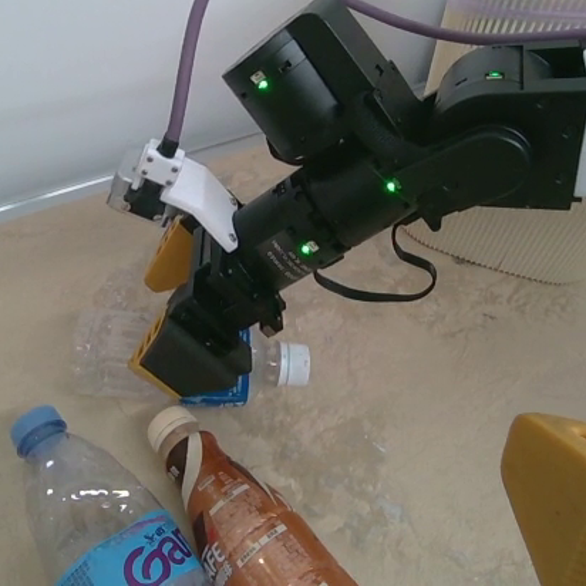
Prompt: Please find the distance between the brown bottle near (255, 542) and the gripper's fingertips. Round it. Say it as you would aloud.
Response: Twenty-two centimetres.

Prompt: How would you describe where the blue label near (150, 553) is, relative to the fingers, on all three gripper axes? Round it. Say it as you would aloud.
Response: Left: four centimetres, down: nineteen centimetres, forward: eleven centimetres.

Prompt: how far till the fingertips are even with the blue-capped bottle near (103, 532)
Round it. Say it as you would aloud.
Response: Twelve centimetres.

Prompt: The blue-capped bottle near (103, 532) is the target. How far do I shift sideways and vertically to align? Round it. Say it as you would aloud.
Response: Left: six centimetres, down: nineteen centimetres.

